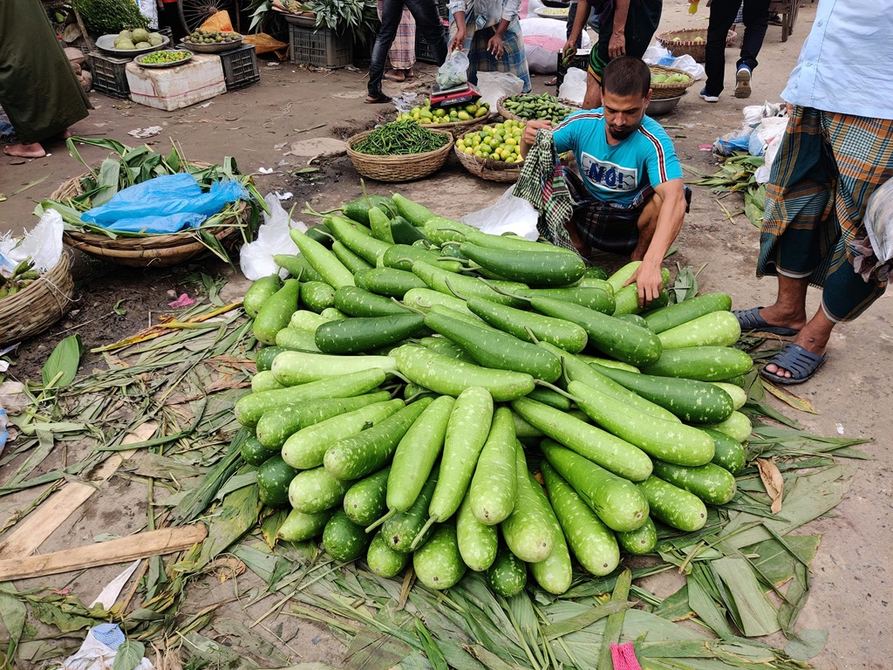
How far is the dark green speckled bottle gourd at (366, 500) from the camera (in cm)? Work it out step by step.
Opposite edges: (389, 466), (356, 524)
Actual span ≈ 23.8 cm
Span in pixels = √((389 - 356)² + (524 - 466)²) = 67 px
Focal length ≈ 580 px
Distance from the camera = focal length · actual span / span in pixels = 580 · 23.8 / 67 = 206.0 cm
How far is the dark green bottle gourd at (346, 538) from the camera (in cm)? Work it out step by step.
Opposite edges: (327, 522), (364, 554)
Actual span ≈ 18.5 cm
Span in pixels = √((364 - 327)² + (554 - 522)²) = 49 px
Distance from the camera = focal length · actual span / span in pixels = 580 · 18.5 / 49 = 219.0 cm
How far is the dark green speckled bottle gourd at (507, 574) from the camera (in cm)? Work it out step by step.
Opposite edges: (505, 545), (505, 597)
Actual span ≈ 18.5 cm
Span in pixels = 597 - 545 = 52 px
Distance from the camera = focal length · actual span / span in pixels = 580 · 18.5 / 52 = 206.3 cm
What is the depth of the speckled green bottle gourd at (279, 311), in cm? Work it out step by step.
Opposite edges: (297, 280), (258, 340)
Actual span ≈ 39.9 cm
Span in pixels = √((297 - 258)² + (340 - 280)²) = 72 px
Distance from the camera = focal length · actual span / span in pixels = 580 · 39.9 / 72 = 321.4 cm
